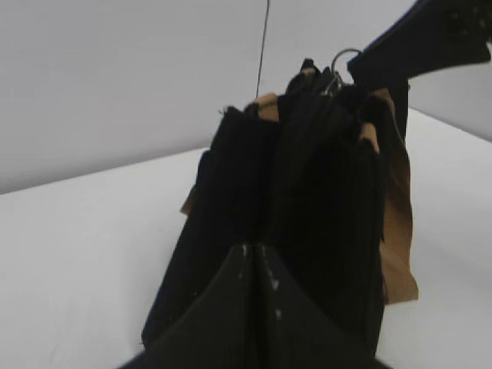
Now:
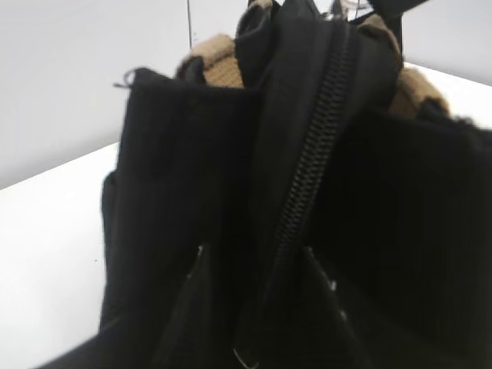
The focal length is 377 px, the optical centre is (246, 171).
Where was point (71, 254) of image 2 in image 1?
[145, 222]
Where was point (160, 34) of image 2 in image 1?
[236, 74]
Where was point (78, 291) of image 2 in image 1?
[147, 246]
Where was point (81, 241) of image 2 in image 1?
[153, 215]
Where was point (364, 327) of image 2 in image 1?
on the gripper
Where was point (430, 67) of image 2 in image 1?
[471, 130]
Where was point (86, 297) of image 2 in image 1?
[152, 251]
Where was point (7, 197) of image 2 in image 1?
[106, 177]
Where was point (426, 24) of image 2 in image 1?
[470, 93]
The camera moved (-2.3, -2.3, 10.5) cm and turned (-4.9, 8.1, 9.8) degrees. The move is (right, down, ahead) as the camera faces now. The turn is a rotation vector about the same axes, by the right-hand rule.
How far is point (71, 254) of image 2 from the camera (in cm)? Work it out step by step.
Match in image 1: (145, 222)
Lens distortion: small
Without the rotation = (145, 222) rotated by (4.9, -8.1, -9.8) degrees = (95, 213)
Parallax in y = 213 - 254 = -41 px
Pixels from centre = 213 - 171 = 42 px
Depth = (focal length * move down - pixels from centre * move ahead) / parallax = (377 * (-2.3) - 42 * 10.5) / (-41) = (-867.1 - 441) / (-41) = -1308.1 / (-41) = 31.9 cm
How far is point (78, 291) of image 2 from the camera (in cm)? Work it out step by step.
Match in image 1: (147, 246)
Lens distortion: small
Without the rotation = (147, 246) rotated by (4.9, -8.1, -9.8) degrees = (102, 237)
Parallax in y = 237 - 291 = -54 px
Pixels from centre = 237 - 171 = 66 px
Depth = (focal length * move down - pixels from centre * move ahead) / parallax = (377 * (-2.3) - 66 * 10.5) / (-54) = (-867.1 - 693) / (-54) = -1560.1 / (-54) = 28.9 cm
